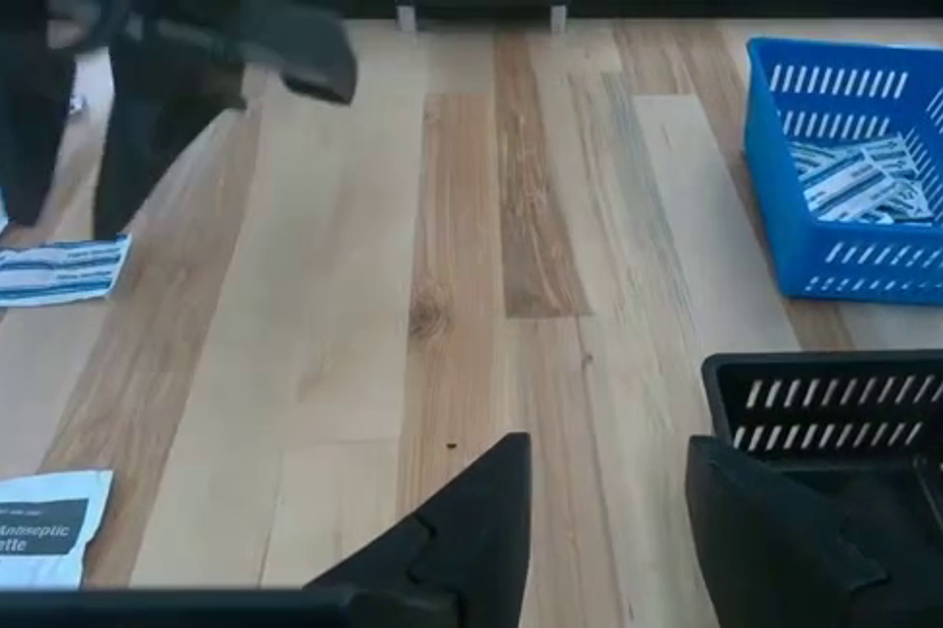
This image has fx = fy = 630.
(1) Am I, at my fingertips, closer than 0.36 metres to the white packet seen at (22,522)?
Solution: Yep
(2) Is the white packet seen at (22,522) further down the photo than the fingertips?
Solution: Yep
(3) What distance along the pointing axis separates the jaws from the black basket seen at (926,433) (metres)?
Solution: 0.114 metres
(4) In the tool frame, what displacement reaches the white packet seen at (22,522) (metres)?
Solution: Left 0.196 metres, down 0.079 metres, forward 0.087 metres
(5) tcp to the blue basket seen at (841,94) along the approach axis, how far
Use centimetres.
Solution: 28.0 centimetres
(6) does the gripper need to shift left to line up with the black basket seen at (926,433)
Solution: Nope
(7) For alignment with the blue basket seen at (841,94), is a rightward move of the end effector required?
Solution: Yep
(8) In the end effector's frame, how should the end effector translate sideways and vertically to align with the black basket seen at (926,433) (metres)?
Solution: Right 0.131 metres, down 0.057 metres
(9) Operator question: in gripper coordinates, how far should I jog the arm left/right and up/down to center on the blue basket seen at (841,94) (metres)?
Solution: Right 0.151 metres, up 0.066 metres
